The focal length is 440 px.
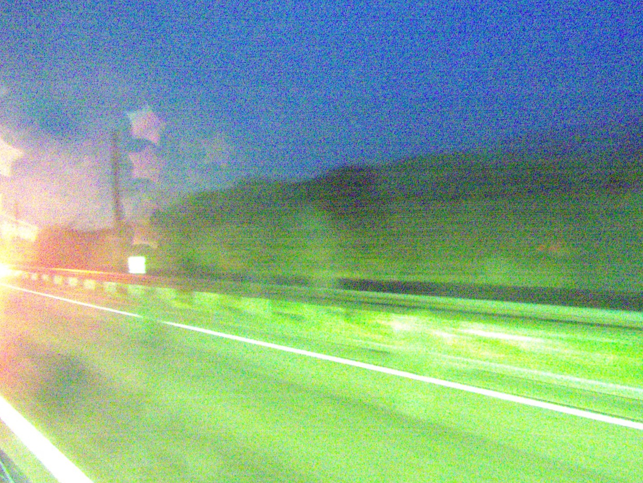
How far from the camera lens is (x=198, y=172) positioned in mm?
12165

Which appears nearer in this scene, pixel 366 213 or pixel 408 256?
pixel 408 256

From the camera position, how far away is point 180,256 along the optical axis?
44.2 feet

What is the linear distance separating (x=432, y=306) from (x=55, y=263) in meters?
22.2

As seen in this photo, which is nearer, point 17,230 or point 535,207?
point 535,207

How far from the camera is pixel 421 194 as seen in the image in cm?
743

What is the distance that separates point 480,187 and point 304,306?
444cm

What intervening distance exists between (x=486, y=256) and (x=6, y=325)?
965 cm

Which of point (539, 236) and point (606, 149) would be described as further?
point (539, 236)

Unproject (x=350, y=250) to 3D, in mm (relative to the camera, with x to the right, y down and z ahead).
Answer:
(570, 179, 8635)

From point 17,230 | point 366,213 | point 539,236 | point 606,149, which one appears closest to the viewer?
point 606,149

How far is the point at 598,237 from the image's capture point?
220 inches

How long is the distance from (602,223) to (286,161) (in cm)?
628

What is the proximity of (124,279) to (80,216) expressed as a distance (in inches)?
515

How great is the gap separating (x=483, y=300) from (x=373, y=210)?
3028 millimetres

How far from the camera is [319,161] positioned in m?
9.03

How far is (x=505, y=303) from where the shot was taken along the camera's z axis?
5429mm

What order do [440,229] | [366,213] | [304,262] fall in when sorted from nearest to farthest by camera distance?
[440,229]
[366,213]
[304,262]

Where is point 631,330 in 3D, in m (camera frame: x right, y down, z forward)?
(3.40, 0.95, 4.60)

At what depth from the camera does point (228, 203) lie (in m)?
11.9

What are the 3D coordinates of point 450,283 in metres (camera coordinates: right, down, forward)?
(2.13, 0.67, 7.10)

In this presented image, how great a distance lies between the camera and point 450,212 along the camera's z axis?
7.11 m

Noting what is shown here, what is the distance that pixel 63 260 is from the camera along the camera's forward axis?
2188 cm
